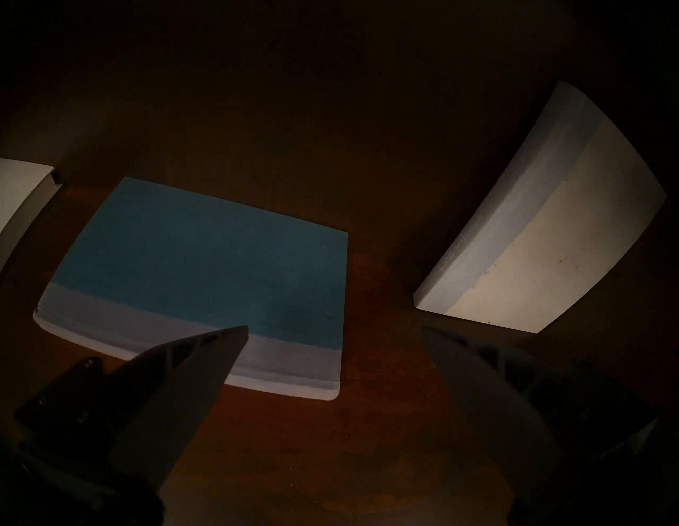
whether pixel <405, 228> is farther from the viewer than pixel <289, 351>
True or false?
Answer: true
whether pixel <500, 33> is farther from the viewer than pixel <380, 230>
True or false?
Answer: false
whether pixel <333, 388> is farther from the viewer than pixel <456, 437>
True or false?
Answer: false
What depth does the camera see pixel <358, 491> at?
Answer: 167 millimetres
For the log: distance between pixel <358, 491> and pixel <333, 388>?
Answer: 83 millimetres
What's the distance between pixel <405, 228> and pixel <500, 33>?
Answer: 181 millimetres
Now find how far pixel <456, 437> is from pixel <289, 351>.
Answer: 173 millimetres
